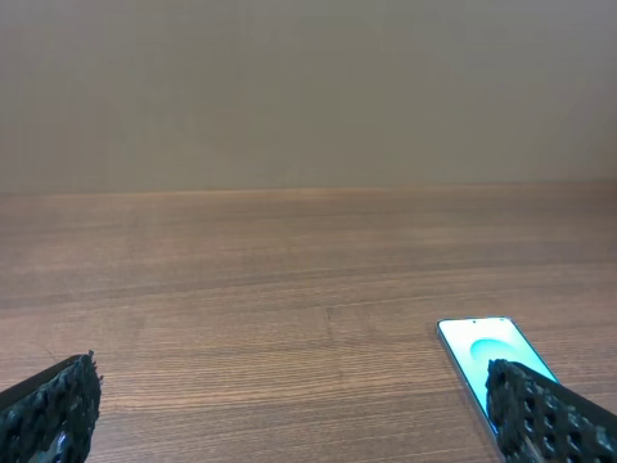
Determine the axial distance between the fingertips and the phone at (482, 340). Round it.
Answer: about 20 centimetres
Tell me the sideways distance I'd have to cover to line up with the phone. Round it.
Answer: right by 15 centimetres
